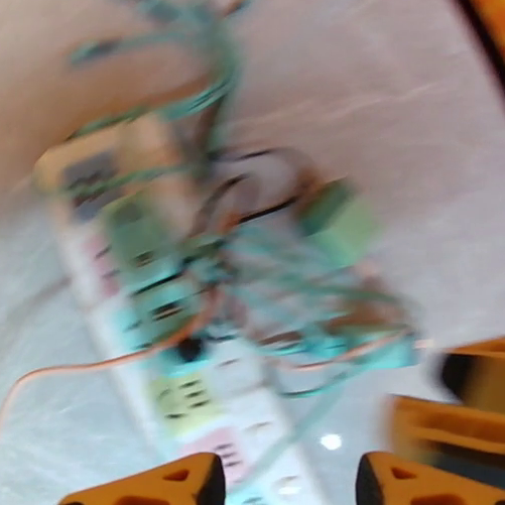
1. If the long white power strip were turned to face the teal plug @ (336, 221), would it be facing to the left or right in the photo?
right
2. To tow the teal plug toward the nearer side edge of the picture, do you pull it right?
yes
